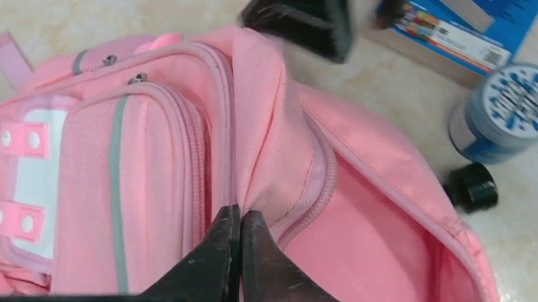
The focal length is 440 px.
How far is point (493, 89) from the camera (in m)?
0.332
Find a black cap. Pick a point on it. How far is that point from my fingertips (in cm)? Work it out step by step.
Where the fingertips would meet: at (240, 222), depth: about 14.9 cm
Black cap: at (470, 184), depth: about 34.7 cm
Forward = object depth - fingertip depth = 34.7 - 14.9 = 19.8 cm
Right of the fingertips: about 18.4 cm
Down from the fingertips: about -0.4 cm
Distance = sqrt(forward^2 + right^2 + down^2) = sqrt(19.8^2 + 18.4^2 + (-0.4)^2) = 27.0 cm
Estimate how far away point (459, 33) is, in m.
0.396
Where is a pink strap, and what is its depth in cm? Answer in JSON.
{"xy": [7, 54], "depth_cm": 47.4}
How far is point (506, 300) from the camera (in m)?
0.356
